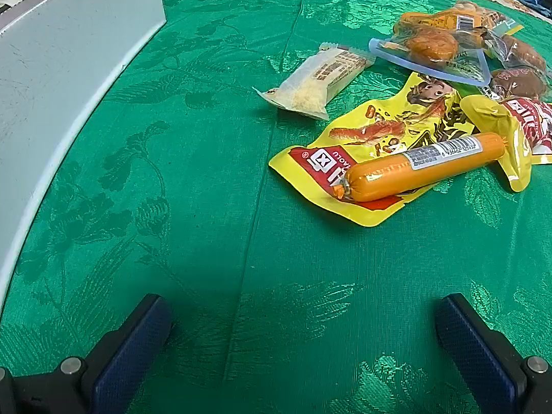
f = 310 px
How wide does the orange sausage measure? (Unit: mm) Just about 16 mm.
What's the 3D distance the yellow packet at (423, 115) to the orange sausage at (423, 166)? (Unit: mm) I get 56 mm.
